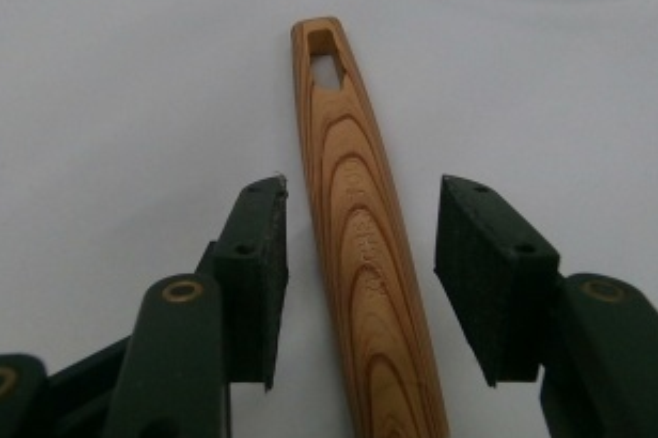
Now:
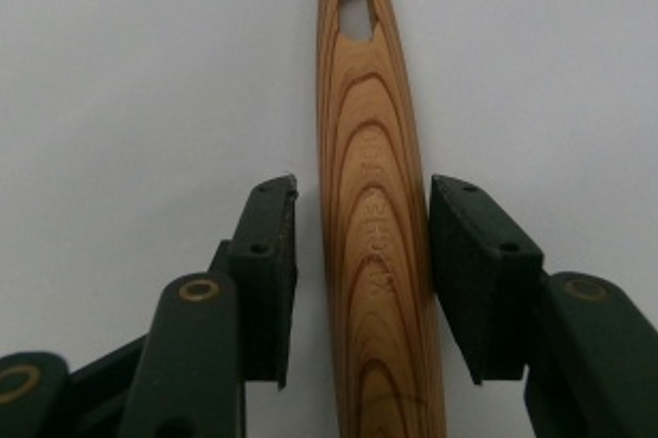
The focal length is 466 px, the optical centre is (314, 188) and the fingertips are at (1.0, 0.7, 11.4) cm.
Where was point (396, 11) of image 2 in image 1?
[360, 67]
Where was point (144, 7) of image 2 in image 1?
[129, 66]
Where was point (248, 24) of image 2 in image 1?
[226, 82]
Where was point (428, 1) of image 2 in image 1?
[386, 65]
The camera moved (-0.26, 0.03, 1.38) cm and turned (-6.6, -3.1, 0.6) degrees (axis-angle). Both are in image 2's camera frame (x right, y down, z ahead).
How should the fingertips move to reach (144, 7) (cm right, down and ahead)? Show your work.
In image 1: (129, 66)
Lens distortion: small
Corrected for the turn = (129, 66) rotated by (6.6, 3.1, -0.6) degrees = (150, 12)
Parallax in x = 150 − 144 = 6 px, too small to triangulate
Depth ≈ 12.7 cm
Right of the camera = (x − centre x) × depth ÷ focal length = (144 − 314) × 12.7 ÷ 466 = -4.6 cm
Down from the camera = (y − centre y) × depth ÷ focal length = (7 − 188) × 12.7 ÷ 466 = -4.9 cm
From the fingertips = (right, down, depth) − fingertips = (-4.6, -4.9, 12.7) − (1.0, 0.7, 11.4) = (-5.6, -5.6, 1.3) cm
Is that point where the fingertips would close? no
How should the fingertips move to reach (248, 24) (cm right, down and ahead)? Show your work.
In image 1: (226, 82)
Lens distortion: small
Corrected for the turn = (226, 82) rotated by (6.6, 3.1, -0.6) degrees = (248, 26)
Parallax in y = 26 − 24 = 2 px, too small to triangulate
Depth ≈ 12.4 cm
Right of the camera = (x − centre x) × depth ÷ focal length = (248 − 314) × 12.4 ÷ 466 = -1.8 cm
Down from the camera = (y − centre y) × depth ÷ focal length = (24 − 188) × 12.4 ÷ 466 = -4.4 cm
From the fingertips = (right, down, depth) − fingertips = (-1.8, -4.4, 12.4) − (1.0, 0.7, 11.4) = (-2.8, -5.1, 1.0) cm
Is that point where the fingertips would close? no
